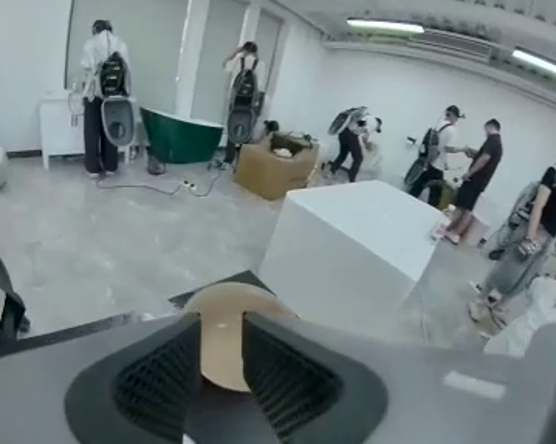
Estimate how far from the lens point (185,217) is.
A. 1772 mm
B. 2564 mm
A.
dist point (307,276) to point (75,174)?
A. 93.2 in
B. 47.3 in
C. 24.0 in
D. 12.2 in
A.
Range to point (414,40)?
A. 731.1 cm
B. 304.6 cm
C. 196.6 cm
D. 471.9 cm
B.
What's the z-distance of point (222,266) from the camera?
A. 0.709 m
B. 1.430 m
B.
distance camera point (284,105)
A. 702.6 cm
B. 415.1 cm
B.
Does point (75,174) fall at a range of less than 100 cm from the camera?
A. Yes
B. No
B.
